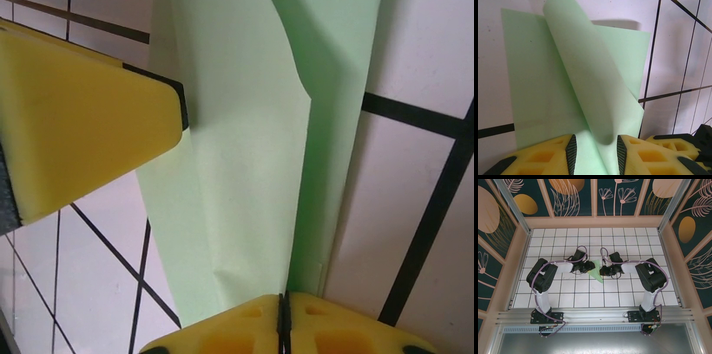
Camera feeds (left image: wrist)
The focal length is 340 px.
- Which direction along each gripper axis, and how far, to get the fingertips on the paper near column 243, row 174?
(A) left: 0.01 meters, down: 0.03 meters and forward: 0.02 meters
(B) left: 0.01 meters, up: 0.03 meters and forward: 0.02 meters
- B
